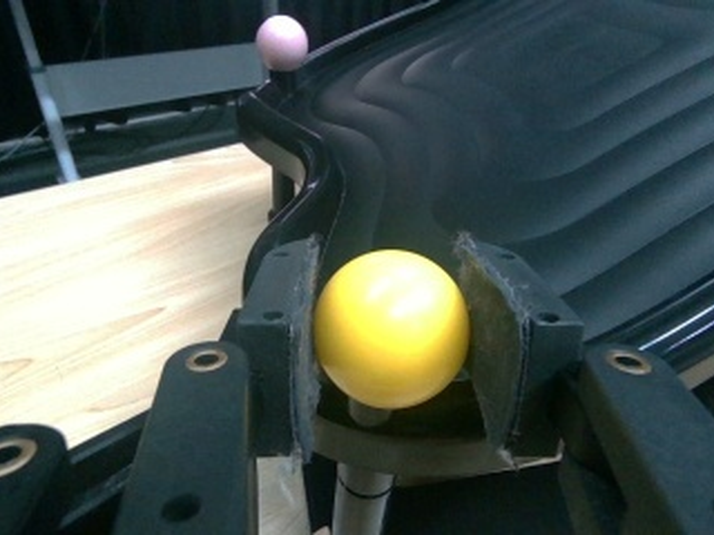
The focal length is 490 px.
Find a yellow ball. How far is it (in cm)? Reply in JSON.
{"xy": [391, 315], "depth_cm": 7.8}
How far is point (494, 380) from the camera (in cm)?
7.9
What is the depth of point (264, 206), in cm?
39.0
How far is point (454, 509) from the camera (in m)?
0.192
